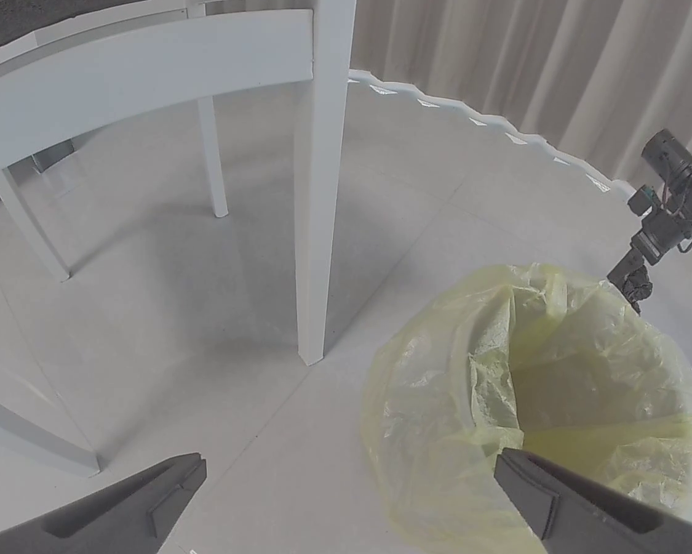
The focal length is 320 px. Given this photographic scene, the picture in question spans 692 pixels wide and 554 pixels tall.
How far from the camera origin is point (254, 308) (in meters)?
0.488

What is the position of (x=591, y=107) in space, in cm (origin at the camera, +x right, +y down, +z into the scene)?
(88.9, -63.1, 91.1)

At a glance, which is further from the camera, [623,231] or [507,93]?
[507,93]

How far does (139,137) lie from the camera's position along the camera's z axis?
0.867 metres

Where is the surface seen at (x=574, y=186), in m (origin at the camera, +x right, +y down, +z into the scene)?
(0.780, -0.318, 0.935)

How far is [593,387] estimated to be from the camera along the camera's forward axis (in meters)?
0.254

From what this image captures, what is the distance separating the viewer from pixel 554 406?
0.290 m

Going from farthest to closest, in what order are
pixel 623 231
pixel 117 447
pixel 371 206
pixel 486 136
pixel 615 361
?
pixel 486 136
pixel 623 231
pixel 371 206
pixel 117 447
pixel 615 361

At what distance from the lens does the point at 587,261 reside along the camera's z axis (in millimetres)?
667

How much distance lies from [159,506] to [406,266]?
21.69 inches

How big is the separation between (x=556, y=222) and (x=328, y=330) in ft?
2.278

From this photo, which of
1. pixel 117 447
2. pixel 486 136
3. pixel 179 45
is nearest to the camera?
pixel 179 45

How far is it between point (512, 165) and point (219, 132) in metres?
0.933

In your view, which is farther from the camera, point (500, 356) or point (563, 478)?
point (500, 356)

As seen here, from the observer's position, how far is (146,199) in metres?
0.653

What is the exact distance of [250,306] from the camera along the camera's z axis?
0.490 meters

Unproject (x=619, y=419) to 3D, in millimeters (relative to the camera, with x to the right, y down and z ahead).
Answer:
(264, 131, 229)

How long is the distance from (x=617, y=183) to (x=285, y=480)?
1.463m

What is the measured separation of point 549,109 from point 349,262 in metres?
1.103

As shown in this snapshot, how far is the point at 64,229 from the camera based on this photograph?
570 mm

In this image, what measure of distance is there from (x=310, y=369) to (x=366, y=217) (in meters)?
0.358

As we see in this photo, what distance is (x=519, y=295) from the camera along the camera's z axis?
22.2cm

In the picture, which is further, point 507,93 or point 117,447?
point 507,93
